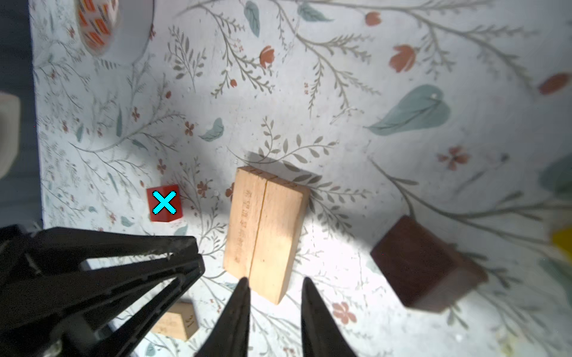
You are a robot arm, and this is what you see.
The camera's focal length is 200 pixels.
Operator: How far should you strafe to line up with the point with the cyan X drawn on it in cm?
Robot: 9.7 centimeters left.
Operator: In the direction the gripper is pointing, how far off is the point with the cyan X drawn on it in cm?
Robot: 8.8 centimeters.
